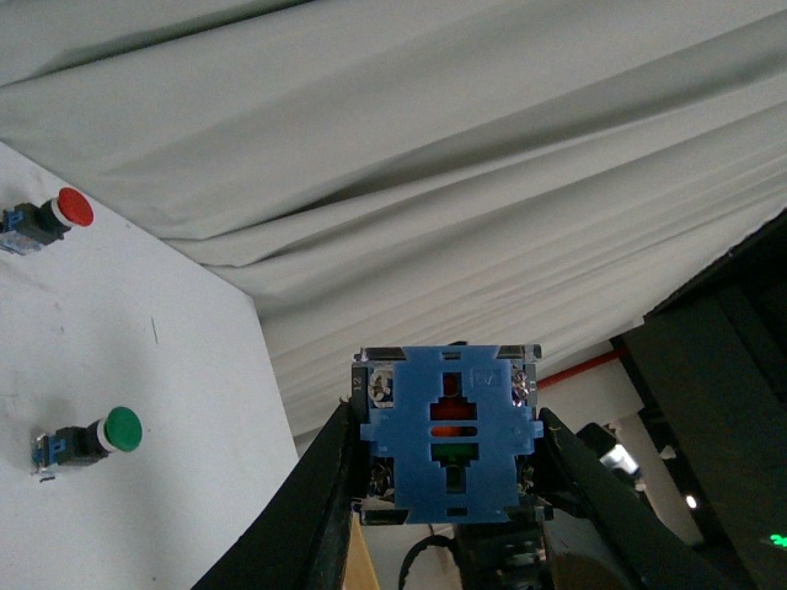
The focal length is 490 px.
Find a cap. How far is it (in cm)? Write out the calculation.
Pixel: (121, 427)
Edges: (114, 447), (132, 412)
Apparent span = √((132 - 114)² + (447 - 412)²) = 39 px
True span ≈ 3.0 cm
Distance from the camera = focal length × true span / apparent span = 490 × 3.0 / 39 = 37.7 cm
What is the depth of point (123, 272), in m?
0.599
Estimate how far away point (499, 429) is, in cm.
8.3
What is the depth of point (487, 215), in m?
0.915
